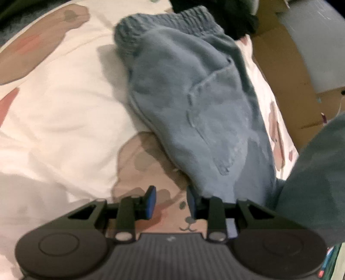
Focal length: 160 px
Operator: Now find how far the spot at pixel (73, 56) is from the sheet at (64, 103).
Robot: 6.0 cm
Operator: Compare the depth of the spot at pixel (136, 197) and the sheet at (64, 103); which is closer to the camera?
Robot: The spot at pixel (136, 197)
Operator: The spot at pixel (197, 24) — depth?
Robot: 17.3 cm
